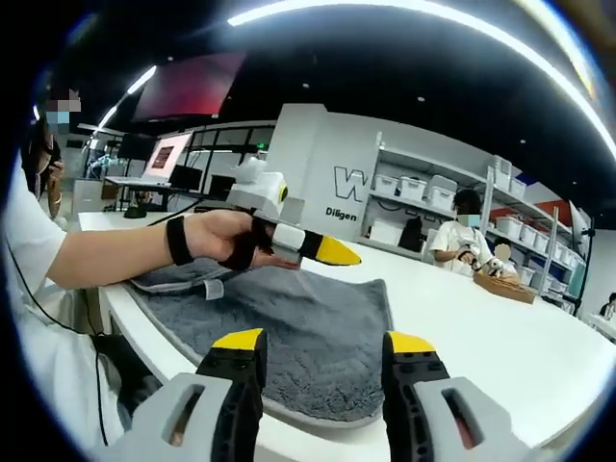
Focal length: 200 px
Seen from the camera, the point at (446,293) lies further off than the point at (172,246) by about 0.34m.
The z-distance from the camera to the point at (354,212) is 2.87m.
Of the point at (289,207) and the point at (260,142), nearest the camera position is the point at (289,207).
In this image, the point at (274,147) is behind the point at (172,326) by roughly 2.69m.
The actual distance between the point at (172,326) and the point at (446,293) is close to 0.66m.
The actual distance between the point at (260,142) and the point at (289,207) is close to 1.95m.
